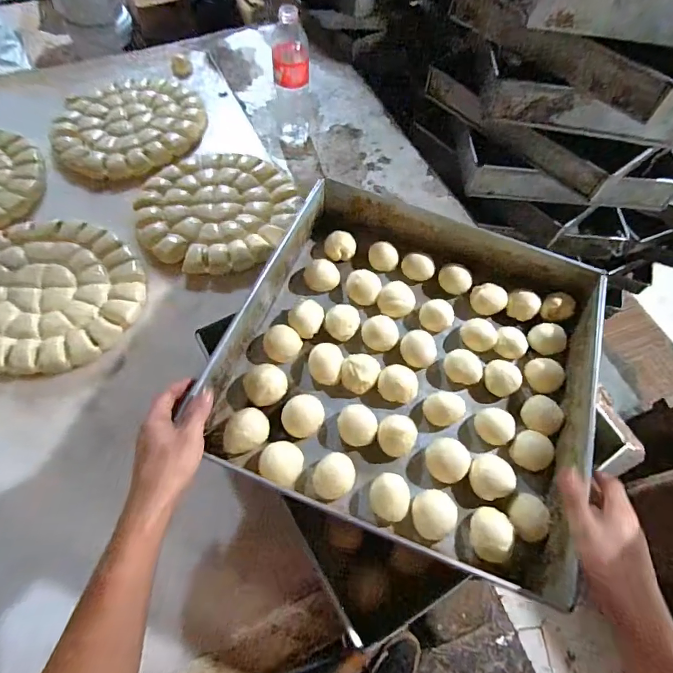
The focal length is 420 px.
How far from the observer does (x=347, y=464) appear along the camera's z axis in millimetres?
466

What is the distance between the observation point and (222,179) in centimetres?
74.7

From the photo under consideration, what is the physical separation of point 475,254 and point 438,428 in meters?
0.262

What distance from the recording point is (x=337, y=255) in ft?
1.993

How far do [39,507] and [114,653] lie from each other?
0.861ft

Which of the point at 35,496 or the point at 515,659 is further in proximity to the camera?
the point at 515,659

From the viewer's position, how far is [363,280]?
1.872ft

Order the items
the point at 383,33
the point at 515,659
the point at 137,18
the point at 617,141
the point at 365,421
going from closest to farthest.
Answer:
the point at 365,421, the point at 617,141, the point at 515,659, the point at 383,33, the point at 137,18

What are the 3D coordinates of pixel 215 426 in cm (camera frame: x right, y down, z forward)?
(-14.4, 10.7, 49.5)

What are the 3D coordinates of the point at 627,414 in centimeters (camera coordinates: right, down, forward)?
(107.7, 28.8, 153.9)

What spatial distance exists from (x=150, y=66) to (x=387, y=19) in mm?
932

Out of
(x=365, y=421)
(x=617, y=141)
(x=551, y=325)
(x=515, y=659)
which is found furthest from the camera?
(x=515, y=659)

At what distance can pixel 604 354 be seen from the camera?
1.609 m

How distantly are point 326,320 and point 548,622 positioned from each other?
1203 millimetres

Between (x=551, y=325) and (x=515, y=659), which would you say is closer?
(x=551, y=325)

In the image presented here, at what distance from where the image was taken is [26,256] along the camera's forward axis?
0.632 m

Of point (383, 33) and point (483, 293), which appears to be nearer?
point (483, 293)

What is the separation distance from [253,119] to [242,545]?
31.47 inches

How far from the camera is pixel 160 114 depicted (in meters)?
0.832

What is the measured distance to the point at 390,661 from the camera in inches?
44.29

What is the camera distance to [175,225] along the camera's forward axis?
69.8 centimetres

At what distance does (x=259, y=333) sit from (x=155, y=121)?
1.843 ft

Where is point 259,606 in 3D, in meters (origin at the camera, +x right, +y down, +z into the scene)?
(-0.088, 0.308, 0.475)
